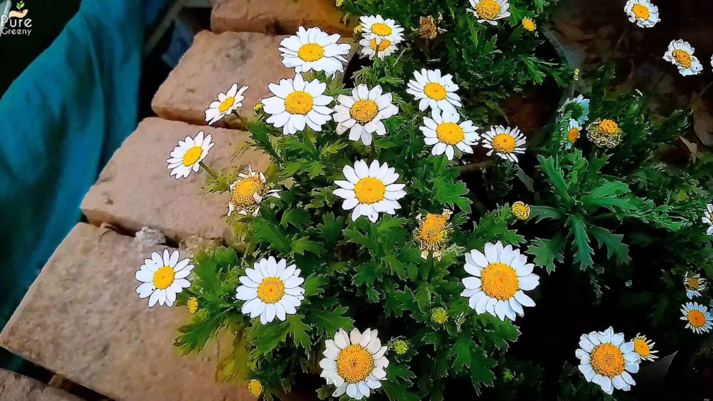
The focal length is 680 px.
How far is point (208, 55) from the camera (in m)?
0.479
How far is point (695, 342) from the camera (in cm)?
36.6
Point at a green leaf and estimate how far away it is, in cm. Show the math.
Pixel: (581, 241)
Edges: (574, 214), (586, 267)
Size in pixels = √((586 − 574)² + (267 − 214)²) = 54 px
Real size ≈ 2.7 cm
Depth = focal length × real size ÷ size in pixels = 680 × 2.7 ÷ 54 = 34.0 cm
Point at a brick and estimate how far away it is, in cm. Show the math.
Pixel: (162, 193)
Edges: (83, 200), (268, 163)
Size in pixels = √((268 − 83)² + (200 − 163)²) = 189 px
Real size ≈ 11.9 cm
Depth = focal length × real size ÷ size in pixels = 680 × 11.9 ÷ 189 = 42.8 cm
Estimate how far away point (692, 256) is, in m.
0.357
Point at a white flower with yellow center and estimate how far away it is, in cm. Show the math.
Pixel: (498, 281)
Edges: (475, 249), (521, 315)
Size in pixels = √((521 − 475)² + (315 − 249)²) = 80 px
Real size ≈ 3.3 cm
Depth = focal length × real size ÷ size in pixels = 680 × 3.3 ÷ 80 = 28.1 cm
